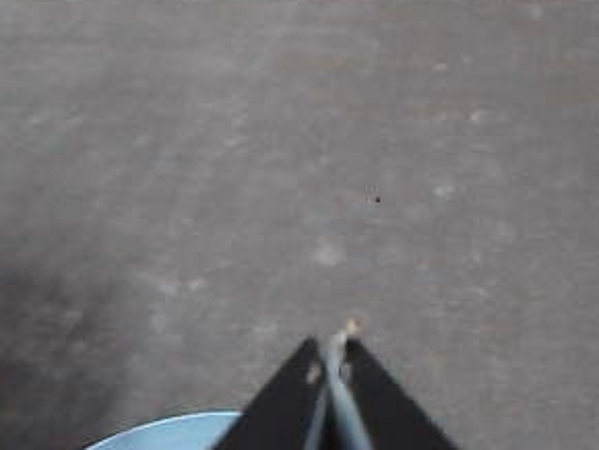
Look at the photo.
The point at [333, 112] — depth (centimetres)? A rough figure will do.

Approximately 64 centimetres

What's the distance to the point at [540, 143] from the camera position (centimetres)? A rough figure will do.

Approximately 59 centimetres

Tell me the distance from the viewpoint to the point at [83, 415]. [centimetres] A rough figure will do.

Approximately 46 centimetres

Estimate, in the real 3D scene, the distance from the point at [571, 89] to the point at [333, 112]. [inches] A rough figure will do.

Approximately 6 inches

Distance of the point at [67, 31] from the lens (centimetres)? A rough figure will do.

Approximately 78 centimetres

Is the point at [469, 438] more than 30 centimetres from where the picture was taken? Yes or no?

Yes

